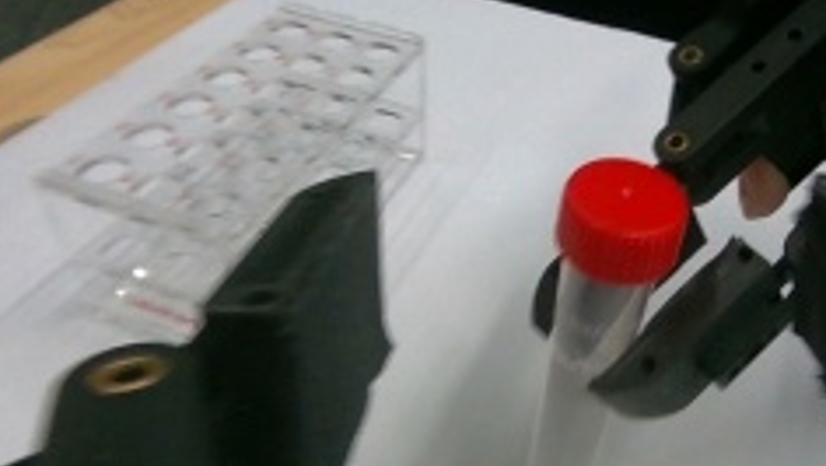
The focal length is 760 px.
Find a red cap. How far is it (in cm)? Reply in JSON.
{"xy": [628, 208], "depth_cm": 13.3}
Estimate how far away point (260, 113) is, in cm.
31.1
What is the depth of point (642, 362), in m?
0.143
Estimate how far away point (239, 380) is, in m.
0.073
